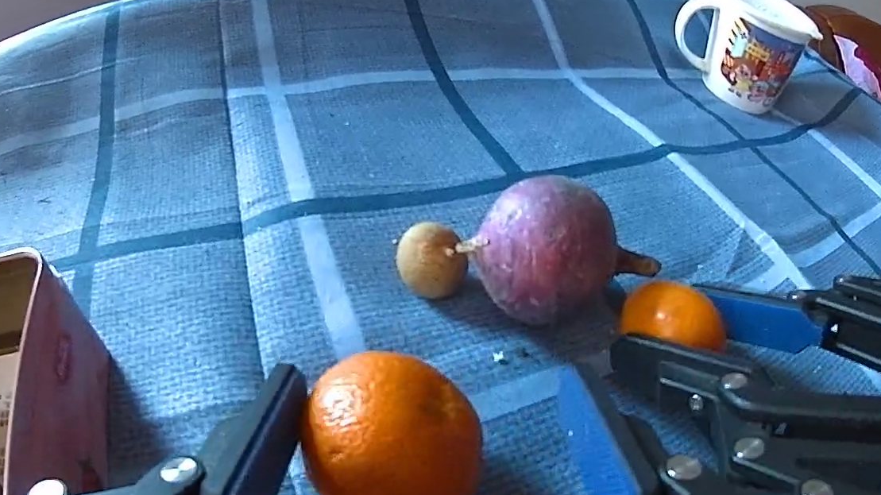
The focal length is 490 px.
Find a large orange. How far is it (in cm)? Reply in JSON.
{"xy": [390, 443], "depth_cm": 9.3}
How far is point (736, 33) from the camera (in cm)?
30.8
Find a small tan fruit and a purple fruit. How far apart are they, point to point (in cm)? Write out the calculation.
Small tan fruit: pixel (431, 258), depth ~ 16.6 cm
Purple fruit: pixel (542, 249), depth ~ 14.0 cm
Difference across the image ~ 3.3 cm
Depth difference = 16.6 - 14.0 = 2.6 cm
Total distance = sqrt(difference across the image**2 + depth difference**2) = sqrt(3.3**2 + 2.6**2) = 4.2 cm
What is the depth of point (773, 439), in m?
0.079
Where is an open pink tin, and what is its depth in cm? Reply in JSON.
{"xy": [56, 340], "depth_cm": 10.6}
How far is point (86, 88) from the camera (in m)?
0.229
